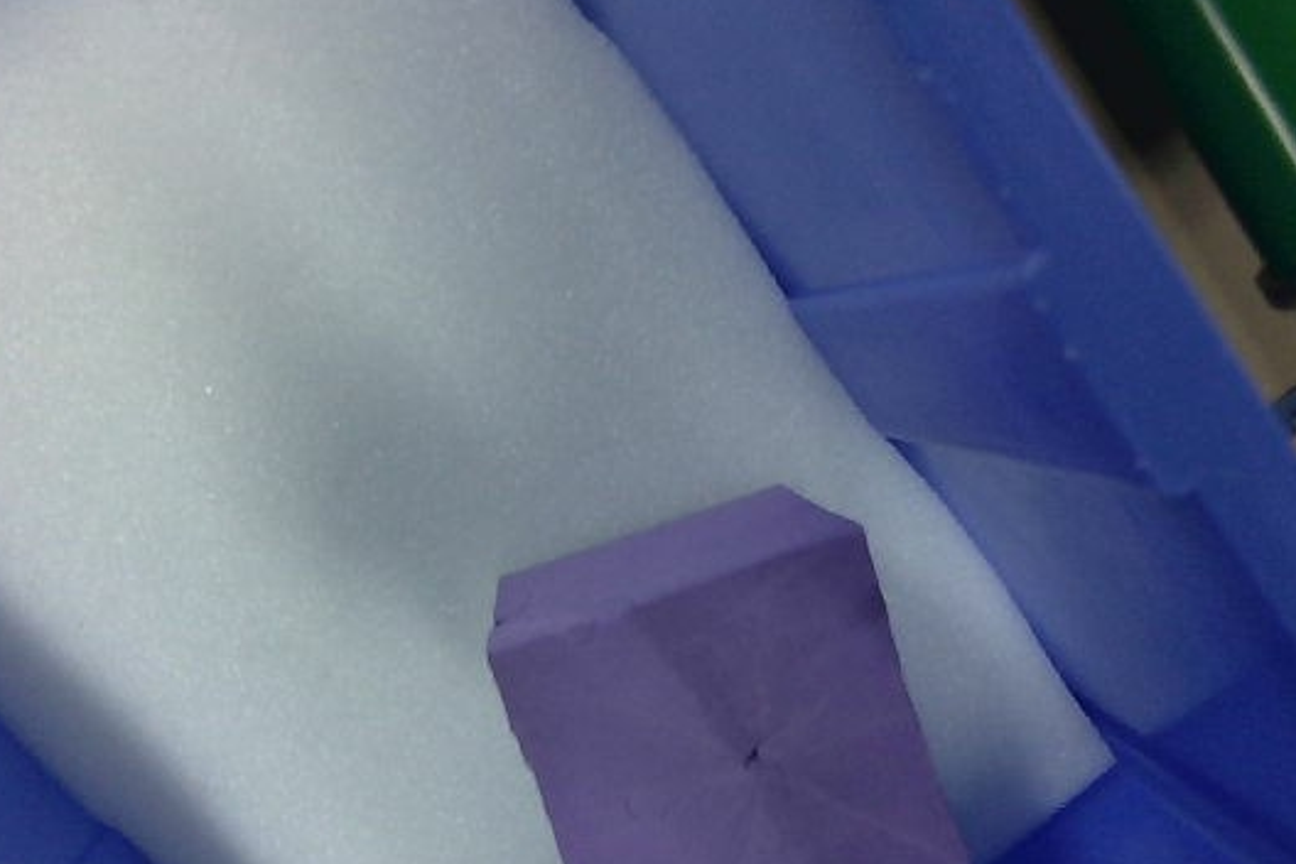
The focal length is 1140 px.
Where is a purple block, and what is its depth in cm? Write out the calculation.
Position in the image: (732, 740)
Edge pixels: (545, 802), (901, 674)
Size in the image = sqrt((901 - 545)**2 + (802 - 674)**2) = 378 px
Real size ~ 5.7 cm
Depth = focal length * real size / size in the image = 1140 * 5.7 / 378 = 17.2 cm
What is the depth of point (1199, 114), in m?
0.19
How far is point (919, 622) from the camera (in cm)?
23.0
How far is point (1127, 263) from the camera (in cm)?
11.8
